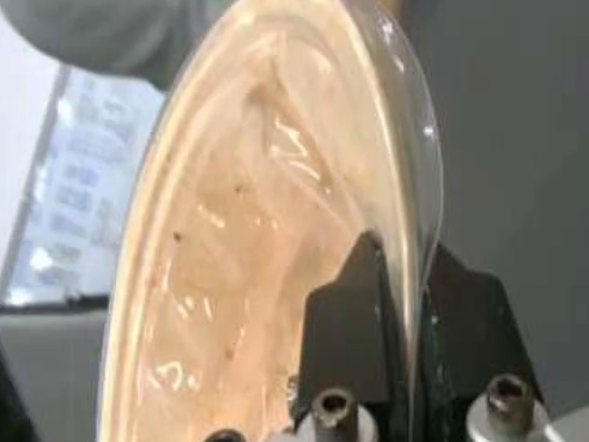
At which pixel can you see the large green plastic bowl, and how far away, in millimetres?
I can't see the large green plastic bowl here.
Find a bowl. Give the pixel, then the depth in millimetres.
252,194, 176 mm
